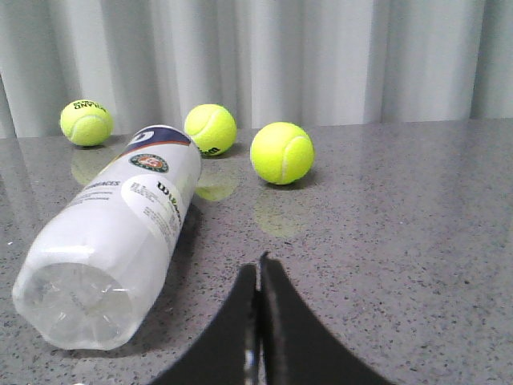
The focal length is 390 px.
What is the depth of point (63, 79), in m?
0.627
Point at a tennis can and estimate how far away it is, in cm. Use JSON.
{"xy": [121, 233], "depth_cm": 20.9}
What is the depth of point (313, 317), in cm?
8.3
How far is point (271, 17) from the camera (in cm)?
58.0
